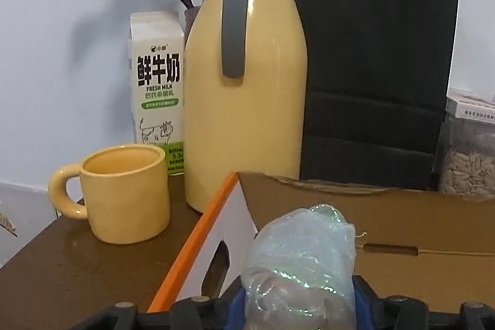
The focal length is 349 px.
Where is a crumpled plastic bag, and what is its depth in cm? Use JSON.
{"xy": [298, 283], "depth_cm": 12.8}
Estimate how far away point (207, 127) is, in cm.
34.1
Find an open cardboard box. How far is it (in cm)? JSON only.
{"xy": [396, 212], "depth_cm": 33.3}
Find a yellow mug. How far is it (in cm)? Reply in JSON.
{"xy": [126, 193], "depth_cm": 30.1}
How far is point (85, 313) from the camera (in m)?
0.229
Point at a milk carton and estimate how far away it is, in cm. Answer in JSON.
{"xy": [159, 91], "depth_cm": 42.1}
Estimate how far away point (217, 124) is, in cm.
33.6
